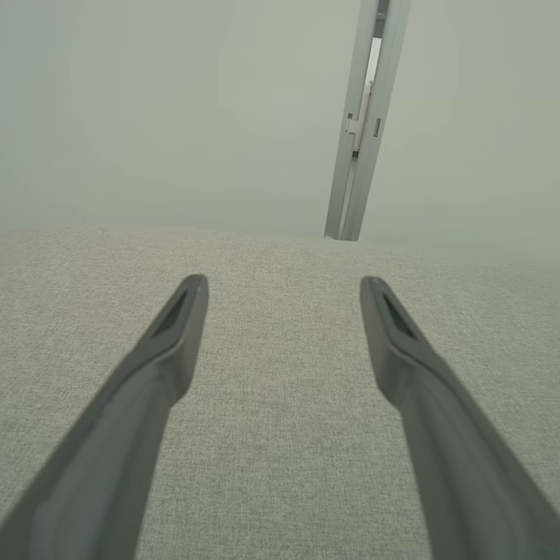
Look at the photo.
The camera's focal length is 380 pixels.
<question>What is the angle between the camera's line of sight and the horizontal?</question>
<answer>33 degrees.</answer>
